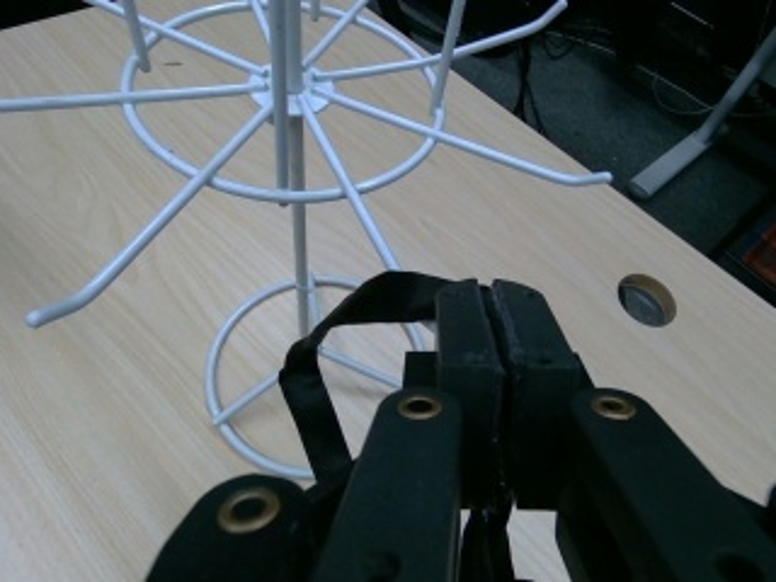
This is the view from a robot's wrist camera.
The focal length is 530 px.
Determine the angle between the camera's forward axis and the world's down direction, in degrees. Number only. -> 33
